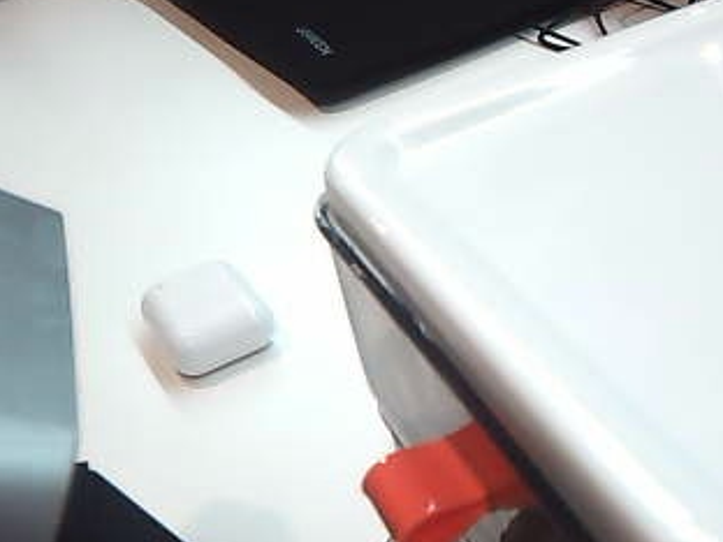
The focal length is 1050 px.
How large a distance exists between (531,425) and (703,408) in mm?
22

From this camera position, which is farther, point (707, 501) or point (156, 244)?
point (156, 244)

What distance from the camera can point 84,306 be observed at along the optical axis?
47.4cm

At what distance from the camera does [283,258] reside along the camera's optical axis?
47.8cm

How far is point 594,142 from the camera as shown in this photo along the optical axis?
19.2 centimetres

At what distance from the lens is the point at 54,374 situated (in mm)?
114

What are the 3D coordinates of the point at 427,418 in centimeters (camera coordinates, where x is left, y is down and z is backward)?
(-1.2, 2.6, -18.2)

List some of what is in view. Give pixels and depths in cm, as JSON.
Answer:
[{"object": "white pebble-like case", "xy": [212, 316], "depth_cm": 41.2}]

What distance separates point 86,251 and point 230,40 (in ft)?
0.74

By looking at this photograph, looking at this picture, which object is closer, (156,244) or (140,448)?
(140,448)

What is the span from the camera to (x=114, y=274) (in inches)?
19.35

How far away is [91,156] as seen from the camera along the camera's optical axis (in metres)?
0.60

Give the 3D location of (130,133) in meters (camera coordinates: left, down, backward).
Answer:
(0.131, -0.078, -0.617)

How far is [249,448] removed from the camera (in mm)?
377

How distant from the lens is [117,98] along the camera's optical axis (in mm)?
659

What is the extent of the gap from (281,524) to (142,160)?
0.960ft

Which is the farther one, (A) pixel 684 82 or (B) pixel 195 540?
(B) pixel 195 540

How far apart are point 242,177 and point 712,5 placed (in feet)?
1.14
